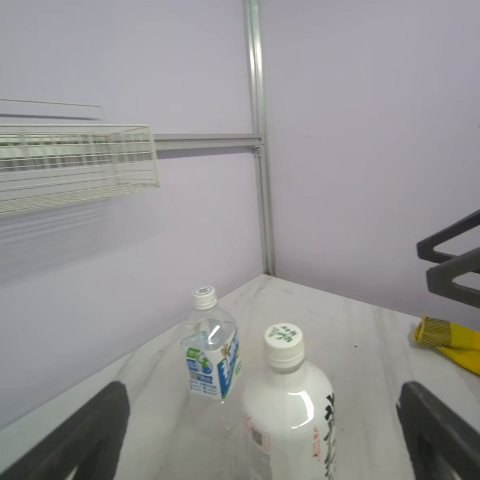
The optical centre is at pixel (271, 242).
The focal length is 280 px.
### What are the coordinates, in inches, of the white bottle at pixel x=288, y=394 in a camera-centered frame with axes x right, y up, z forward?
(0.6, -4.1, 7.9)

